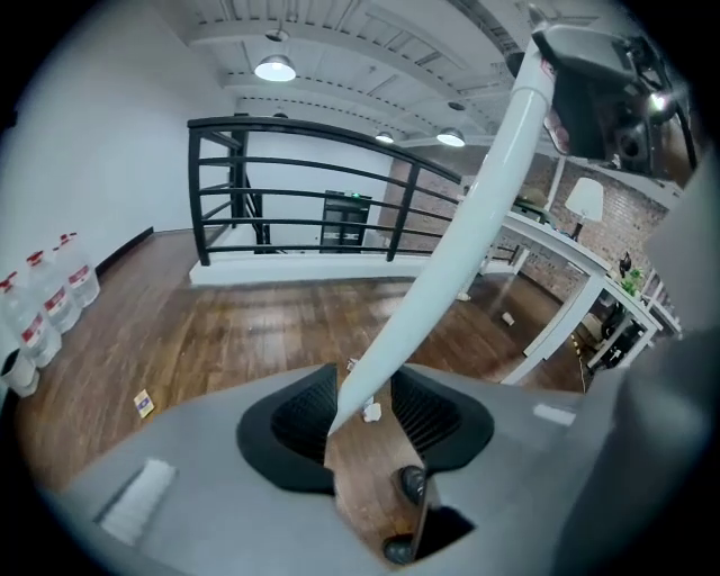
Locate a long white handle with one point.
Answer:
(450, 259)

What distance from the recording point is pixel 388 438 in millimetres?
463

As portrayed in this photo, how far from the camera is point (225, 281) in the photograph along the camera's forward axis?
3.120 feet

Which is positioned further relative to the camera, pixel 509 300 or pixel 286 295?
pixel 509 300

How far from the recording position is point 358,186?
5880mm

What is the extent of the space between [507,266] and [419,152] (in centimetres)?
459.4

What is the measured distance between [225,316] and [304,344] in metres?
0.462

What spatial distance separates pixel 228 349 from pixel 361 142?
1.312 m

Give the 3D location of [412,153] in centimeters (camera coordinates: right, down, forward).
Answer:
(35.8, -89.8, 98.8)

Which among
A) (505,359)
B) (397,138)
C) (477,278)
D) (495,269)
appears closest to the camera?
(505,359)

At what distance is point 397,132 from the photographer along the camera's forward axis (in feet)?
16.486

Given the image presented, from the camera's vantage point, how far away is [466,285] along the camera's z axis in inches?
53.06

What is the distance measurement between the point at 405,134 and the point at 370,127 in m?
1.414

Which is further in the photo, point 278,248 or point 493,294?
point 493,294

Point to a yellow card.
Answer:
(144, 403)

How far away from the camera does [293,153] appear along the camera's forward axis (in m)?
4.300

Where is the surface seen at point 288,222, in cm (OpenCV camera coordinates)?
(-46.0, -38.4, 100.0)

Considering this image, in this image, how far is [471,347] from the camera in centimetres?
90.3

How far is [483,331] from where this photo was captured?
105.0cm
